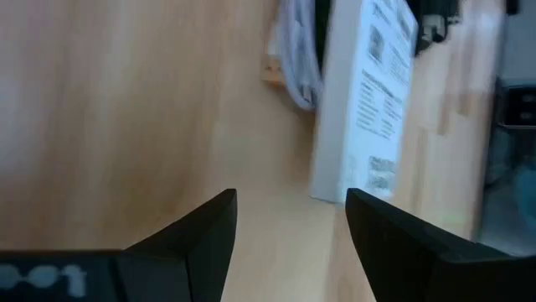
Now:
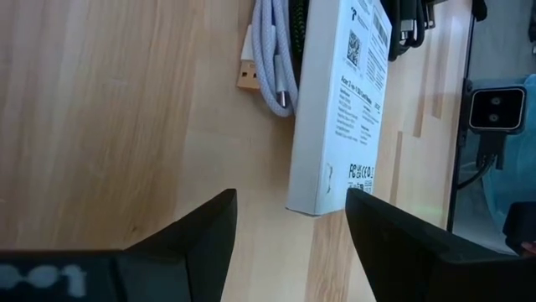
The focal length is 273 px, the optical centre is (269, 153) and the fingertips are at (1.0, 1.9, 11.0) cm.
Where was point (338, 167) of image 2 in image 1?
[359, 158]
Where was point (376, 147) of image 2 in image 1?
[398, 142]
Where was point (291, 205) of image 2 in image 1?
[314, 193]
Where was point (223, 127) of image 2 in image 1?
[248, 119]
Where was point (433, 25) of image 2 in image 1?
[460, 20]
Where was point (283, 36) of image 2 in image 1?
[307, 32]
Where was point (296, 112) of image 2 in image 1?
[318, 105]
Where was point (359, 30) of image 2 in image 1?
[382, 26]
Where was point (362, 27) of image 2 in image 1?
[384, 22]
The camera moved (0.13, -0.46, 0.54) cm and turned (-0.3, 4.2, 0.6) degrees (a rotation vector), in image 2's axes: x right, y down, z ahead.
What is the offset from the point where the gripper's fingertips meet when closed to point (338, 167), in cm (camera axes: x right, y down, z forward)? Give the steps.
Same point in image 1: (359, 158)
Lens distortion: small
With the camera's turn undone = (359, 158) rotated by (0.3, -4.2, -0.6) degrees = (337, 156)
Parallax in y = 156 − 167 = -11 px
Pixels from centre = 156 − 153 = 3 px
Depth = (focal length × move down − pixels from centre × move ahead) / parallax = (273 × (-0.46) − 3 × 0.54) / (-11) = (-125.58 − 1.62) / (-11) = -127.2 / (-11) = 11.6 cm
Right of the camera = (x − centre x) × depth / focal length = (338 − 269) × 11.6 / 273 = 2.9 cm
Down from the camera = (y − centre y) × depth / focal length = (167 − 153) × 11.6 / 273 = 0.6 cm
Offset = (right, down, depth) − fingertips = (2.9, 0.6, 11.6) − (1.0, 1.9, 11.0) = (1.9, -1.3, 0.6) cm
Between the fingers? maybe
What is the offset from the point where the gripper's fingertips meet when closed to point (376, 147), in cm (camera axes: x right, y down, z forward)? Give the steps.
Same point in image 1: (398, 142)
Lens distortion: small
With the camera's turn undone = (398, 142) rotated by (0.3, -4.2, -0.6) degrees = (374, 140)
Parallax in y = 140 − 147 = -7 px, too small to triangulate
Depth by eye ≈ 16.9 cm
Right of the camera = (x − centre x) × depth / focal length = (376 − 269) × 16.9 / 273 = 6.6 cm
Down from the camera = (y − centre y) × depth / focal length = (147 − 153) × 16.9 / 273 = -0.4 cm
Offset = (right, down, depth) − fingertips = (6.6, -0.4, 16.9) − (1.0, 1.9, 11.0) = (5.6, -2.3, 5.9) cm
Between the fingers? no
